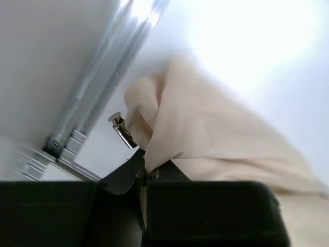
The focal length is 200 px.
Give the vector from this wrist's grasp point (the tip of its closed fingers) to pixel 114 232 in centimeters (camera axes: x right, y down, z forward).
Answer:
(-0.6, 0.9, -10.1)

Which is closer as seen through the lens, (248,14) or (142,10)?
(248,14)

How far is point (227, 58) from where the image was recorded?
259 millimetres

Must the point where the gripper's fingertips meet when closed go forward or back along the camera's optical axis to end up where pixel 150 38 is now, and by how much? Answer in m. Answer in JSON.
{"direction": "forward", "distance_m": 0.110}

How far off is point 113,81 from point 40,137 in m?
0.171

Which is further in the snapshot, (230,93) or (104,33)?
(104,33)

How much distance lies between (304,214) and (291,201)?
0.076 feet

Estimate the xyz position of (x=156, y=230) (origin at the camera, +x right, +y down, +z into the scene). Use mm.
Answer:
(-1, 15, 30)

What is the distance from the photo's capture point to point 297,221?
26.1 cm

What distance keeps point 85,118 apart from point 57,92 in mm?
62

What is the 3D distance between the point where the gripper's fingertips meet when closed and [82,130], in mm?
239

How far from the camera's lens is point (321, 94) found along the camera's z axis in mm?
263

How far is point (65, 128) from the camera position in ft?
1.227

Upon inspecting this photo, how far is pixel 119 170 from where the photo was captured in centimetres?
9.3

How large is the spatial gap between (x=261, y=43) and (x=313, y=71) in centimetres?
7.7

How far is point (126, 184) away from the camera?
7.5cm

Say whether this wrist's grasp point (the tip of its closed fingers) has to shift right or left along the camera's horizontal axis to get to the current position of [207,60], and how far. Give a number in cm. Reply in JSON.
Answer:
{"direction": "right", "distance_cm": 6.6}

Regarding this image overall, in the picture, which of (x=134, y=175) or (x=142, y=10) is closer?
(x=134, y=175)

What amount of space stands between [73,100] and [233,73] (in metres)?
0.269

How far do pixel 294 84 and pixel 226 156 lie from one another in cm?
13.7

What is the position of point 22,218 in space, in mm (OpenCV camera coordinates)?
(-21, 14, 31)

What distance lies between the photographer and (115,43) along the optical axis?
300 mm

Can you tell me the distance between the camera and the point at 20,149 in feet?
1.024

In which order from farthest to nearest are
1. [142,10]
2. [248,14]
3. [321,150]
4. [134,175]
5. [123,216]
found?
[321,150] → [142,10] → [248,14] → [134,175] → [123,216]

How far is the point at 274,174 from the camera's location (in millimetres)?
258

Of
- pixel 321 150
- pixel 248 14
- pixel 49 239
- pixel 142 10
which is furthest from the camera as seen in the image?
pixel 321 150

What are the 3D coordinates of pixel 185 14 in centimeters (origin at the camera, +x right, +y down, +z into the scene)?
(3.0, -13.5, 24.3)
